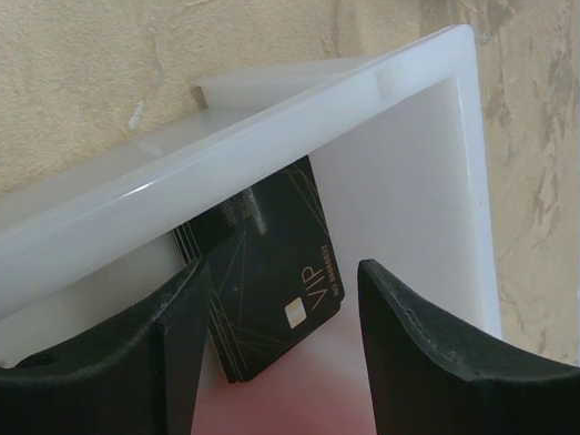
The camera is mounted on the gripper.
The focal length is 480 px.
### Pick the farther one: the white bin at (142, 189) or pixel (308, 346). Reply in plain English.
Of the white bin at (142, 189) and pixel (308, 346), the one with the larger depth is pixel (308, 346).

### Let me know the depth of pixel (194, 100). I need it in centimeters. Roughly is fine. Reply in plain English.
Relative to the camera, pixel (194, 100) sits at a depth of 16 cm.

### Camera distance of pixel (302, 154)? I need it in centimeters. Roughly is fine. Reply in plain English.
Seen from the camera, pixel (302, 154) lies at a depth of 9 cm.

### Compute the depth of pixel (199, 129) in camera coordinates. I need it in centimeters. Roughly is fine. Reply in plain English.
The range from the camera to pixel (199, 129) is 14 cm.

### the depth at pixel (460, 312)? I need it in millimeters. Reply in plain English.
From where the picture was taken, pixel (460, 312) is about 156 mm away.

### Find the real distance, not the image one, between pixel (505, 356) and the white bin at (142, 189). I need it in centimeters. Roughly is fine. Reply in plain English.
Measured point to point, pixel (505, 356) and the white bin at (142, 189) are 6 cm apart.

